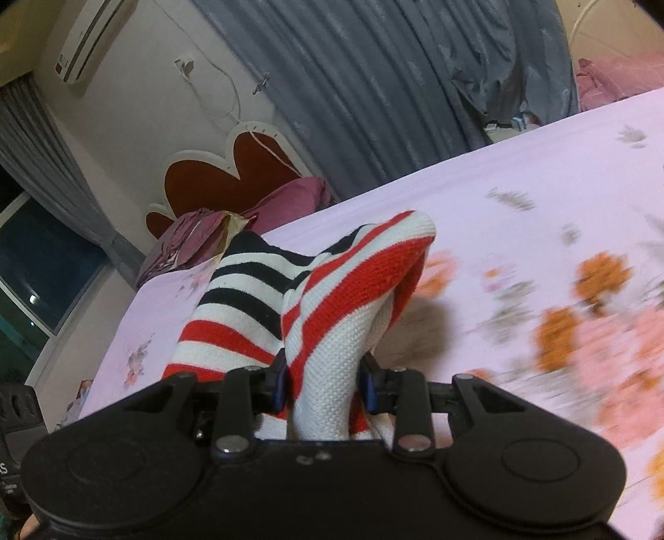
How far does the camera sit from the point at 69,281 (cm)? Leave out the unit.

163.7

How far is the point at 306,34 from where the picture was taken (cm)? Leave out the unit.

104.0

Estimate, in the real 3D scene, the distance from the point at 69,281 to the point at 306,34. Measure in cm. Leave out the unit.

212.6

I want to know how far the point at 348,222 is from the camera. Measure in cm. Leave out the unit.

46.7

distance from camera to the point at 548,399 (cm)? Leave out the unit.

15.7

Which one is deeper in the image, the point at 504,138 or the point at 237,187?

point at 237,187

